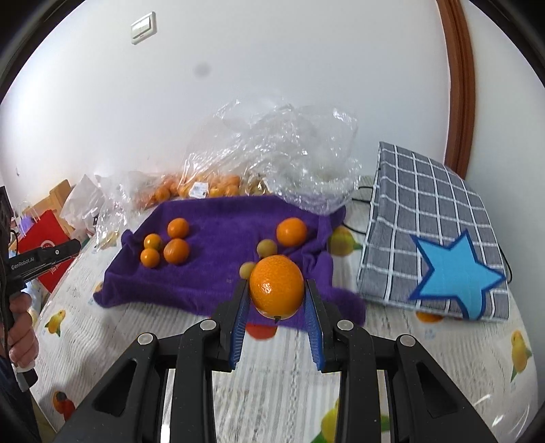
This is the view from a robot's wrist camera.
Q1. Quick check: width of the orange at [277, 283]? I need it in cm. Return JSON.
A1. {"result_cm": 2.9}

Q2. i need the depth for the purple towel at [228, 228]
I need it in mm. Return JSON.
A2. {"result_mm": 356}

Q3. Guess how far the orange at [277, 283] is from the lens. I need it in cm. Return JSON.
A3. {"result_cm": 10.3}

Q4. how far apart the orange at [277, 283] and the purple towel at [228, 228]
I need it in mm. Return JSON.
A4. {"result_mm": 268}

